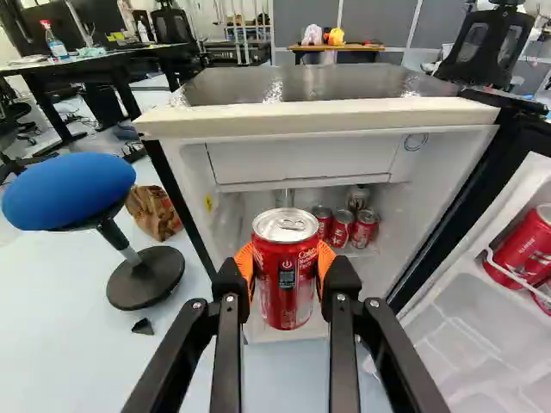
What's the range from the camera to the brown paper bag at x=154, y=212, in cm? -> 103.5 centimetres.
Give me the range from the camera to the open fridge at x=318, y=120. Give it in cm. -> 23.4 centimetres.
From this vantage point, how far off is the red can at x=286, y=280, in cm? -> 15.3 centimetres.
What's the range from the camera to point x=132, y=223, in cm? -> 123.4 centimetres.
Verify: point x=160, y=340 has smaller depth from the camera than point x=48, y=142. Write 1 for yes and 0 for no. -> 1
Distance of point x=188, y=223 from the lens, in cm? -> 33.0 centimetres.
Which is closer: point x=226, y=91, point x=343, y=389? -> Point x=343, y=389.
